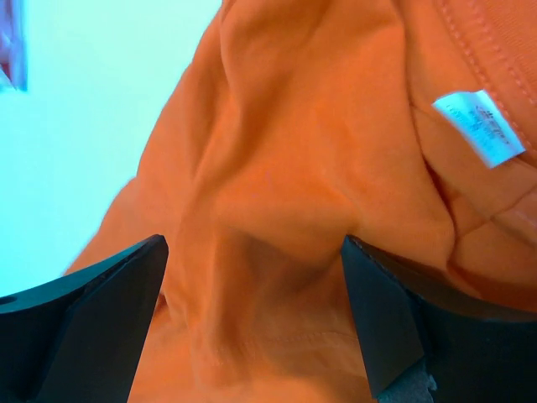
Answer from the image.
Seen from the camera, the white neck label @ (481, 125) lies at a depth of ten centimetres.
The longest side of the white neck label @ (481, 125) is approximately three centimetres.
